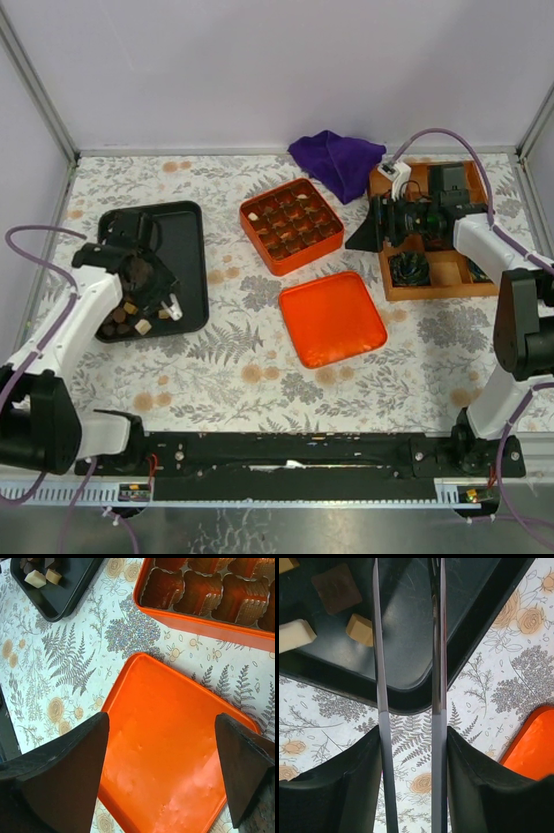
- By how much, and which way, is the orange lid at 170,751 off to the side of the gripper in cm?
- right 0.8 centimetres
- Quick check: fingertips to the orange lid at 170,751, along the approach axis, how far?
[a] 10.7 centimetres
[b] 2.7 centimetres
[c] 5.3 centimetres
- [c]
